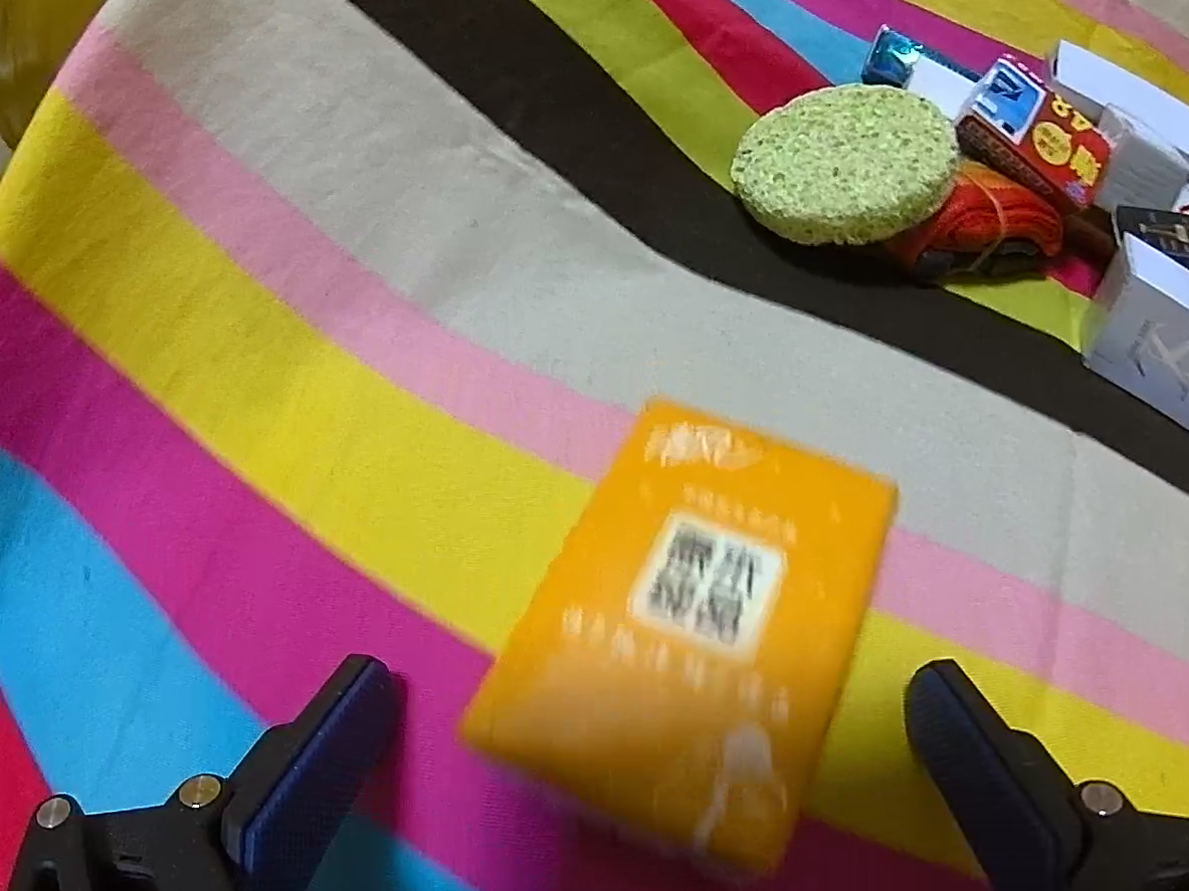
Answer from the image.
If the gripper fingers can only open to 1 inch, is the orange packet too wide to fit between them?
yep
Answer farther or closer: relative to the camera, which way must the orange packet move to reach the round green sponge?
farther
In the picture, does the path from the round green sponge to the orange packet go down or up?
down
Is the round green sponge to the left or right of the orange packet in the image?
right
